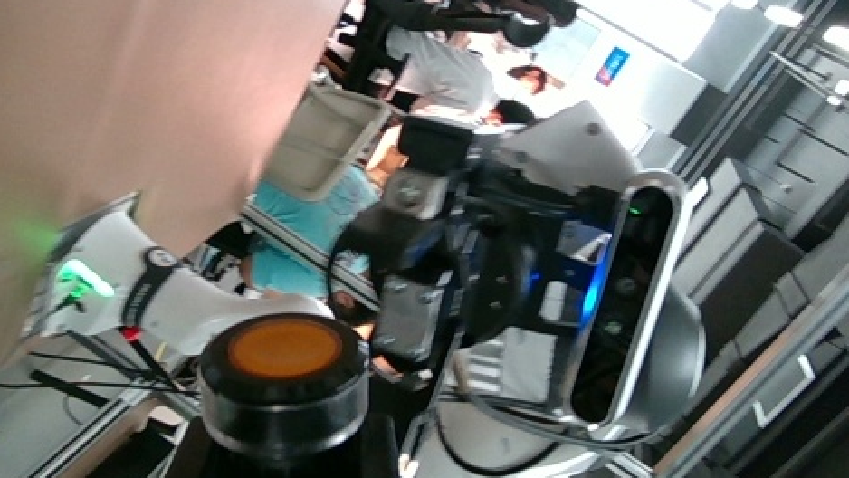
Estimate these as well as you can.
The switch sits 0.134 m from the camera.
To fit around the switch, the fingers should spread 0.034 m.
